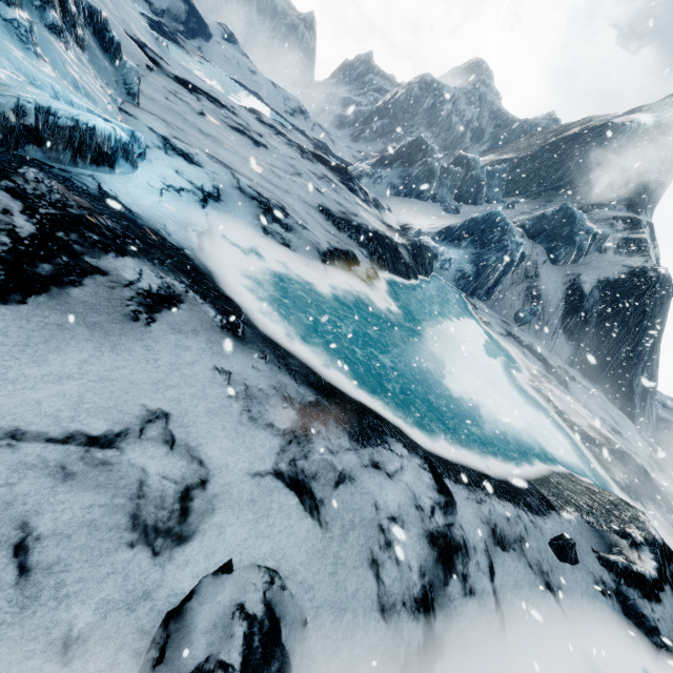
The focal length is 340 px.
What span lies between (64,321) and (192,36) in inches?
2197

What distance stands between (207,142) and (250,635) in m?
13.4

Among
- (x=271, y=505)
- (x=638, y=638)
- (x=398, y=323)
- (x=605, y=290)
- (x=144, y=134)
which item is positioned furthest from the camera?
(x=605, y=290)

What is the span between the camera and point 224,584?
2596 millimetres

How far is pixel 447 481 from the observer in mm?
5180

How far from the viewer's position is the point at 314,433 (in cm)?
403

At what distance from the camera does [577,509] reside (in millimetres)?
7172

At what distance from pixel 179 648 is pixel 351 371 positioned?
5.00m

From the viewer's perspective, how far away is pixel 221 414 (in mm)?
3479

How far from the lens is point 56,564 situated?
6.99 feet

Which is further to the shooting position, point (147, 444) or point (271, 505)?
point (271, 505)

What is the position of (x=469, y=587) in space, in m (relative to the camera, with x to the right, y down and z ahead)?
(1.63, 3.07, 4.11)

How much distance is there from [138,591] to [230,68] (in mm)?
57327

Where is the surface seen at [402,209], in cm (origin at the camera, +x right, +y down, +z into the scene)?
(622, -1199, 3184)

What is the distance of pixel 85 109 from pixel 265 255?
417cm

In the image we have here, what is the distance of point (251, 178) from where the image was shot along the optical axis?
11633 millimetres

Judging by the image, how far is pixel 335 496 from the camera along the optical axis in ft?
11.8

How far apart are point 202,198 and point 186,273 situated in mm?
3941

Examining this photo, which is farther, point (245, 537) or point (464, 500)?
point (464, 500)

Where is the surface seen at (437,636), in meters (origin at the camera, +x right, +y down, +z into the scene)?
(1.05, 3.12, 3.49)

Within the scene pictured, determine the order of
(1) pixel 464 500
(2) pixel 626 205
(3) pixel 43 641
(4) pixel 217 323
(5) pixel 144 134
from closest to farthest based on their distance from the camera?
(3) pixel 43 641 → (4) pixel 217 323 → (1) pixel 464 500 → (5) pixel 144 134 → (2) pixel 626 205

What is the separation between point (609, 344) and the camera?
91.4 ft

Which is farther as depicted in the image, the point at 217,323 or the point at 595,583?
the point at 595,583
